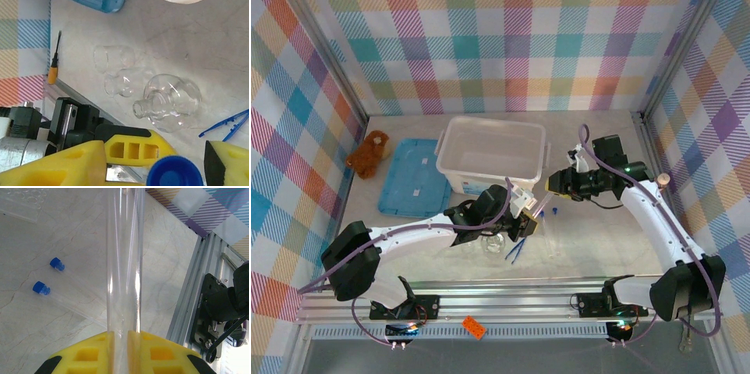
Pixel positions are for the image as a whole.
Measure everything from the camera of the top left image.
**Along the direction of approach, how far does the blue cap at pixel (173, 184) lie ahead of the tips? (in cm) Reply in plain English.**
Depth-wise, along the approach, the blue cap at pixel (173, 184) lies in front of the fingers by 2.8 cm.

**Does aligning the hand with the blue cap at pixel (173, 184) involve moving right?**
Yes.

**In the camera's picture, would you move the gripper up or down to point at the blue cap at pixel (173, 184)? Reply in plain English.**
In this camera frame, the fingers aim at the blue cap at pixel (173, 184) once they move down.

